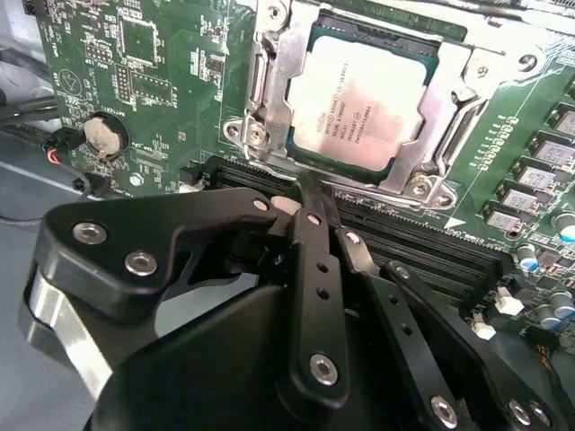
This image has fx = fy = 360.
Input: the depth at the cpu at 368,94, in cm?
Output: 12.5 centimeters, roughly.
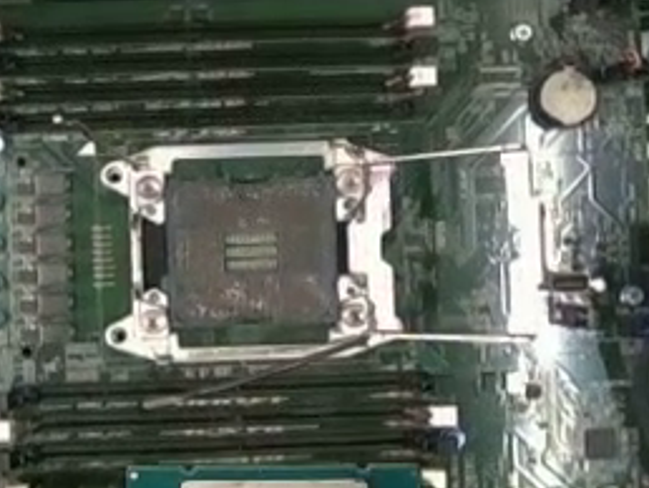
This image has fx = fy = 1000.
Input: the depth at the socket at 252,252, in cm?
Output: 34.8 centimeters, roughly.
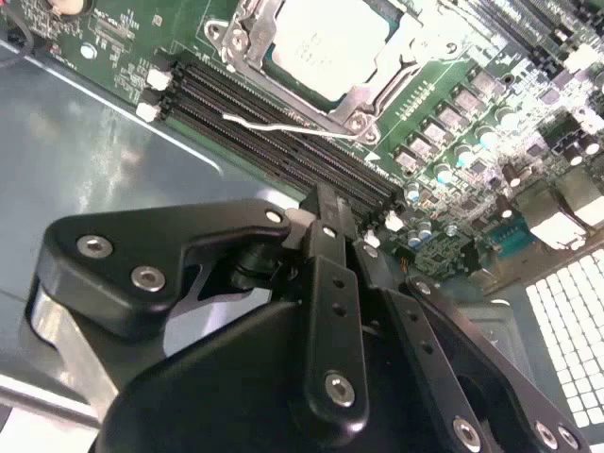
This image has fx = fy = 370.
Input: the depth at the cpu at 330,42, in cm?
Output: 16.7 centimeters, roughly.
